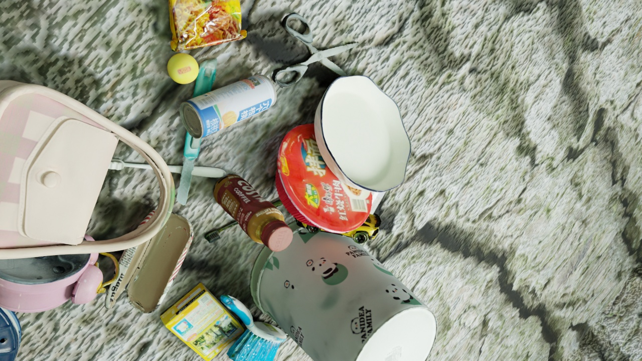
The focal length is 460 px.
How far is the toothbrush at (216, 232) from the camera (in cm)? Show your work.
Edge pixels: (205, 239), (281, 202)
Real size parallel to the image plane ~ 14.5 cm
Size in the image = sqrt((281 - 205)**2 + (239 - 202)**2) = 85 px
Depth = focal length * real size / size in the image = 460 * 14.5 / 85 = 78.5 cm
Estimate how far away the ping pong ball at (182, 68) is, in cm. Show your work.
Edge pixels: (166, 68), (198, 68)
Real size parallel to the image plane ~ 4.3 cm
Size in the image = 198 - 166 = 32 px
Depth = focal length * real size / size in the image = 460 * 4.3 / 32 = 61.8 cm
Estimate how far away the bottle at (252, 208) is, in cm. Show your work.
Edge pixels: (220, 179), (287, 247)
Real size parallel to the image plane ~ 14.3 cm
Size in the image = sqrt((287 - 220)**2 + (247 - 179)**2) = 95 px
Depth = focal length * real size / size in the image = 460 * 14.3 / 95 = 69.2 cm
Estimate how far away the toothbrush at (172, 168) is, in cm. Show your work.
Edge pixels: (110, 164), (226, 173)
Real size parallel to the image plane ~ 17.0 cm
Size in the image = sqrt((226 - 110)**2 + (173 - 164)**2) = 116 px
Depth = focal length * real size / size in the image = 460 * 17.0 / 116 = 67.4 cm
